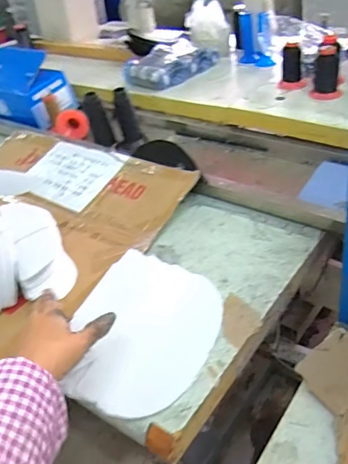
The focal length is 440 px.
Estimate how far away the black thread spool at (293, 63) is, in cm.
96.6
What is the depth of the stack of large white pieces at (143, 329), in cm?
58.0
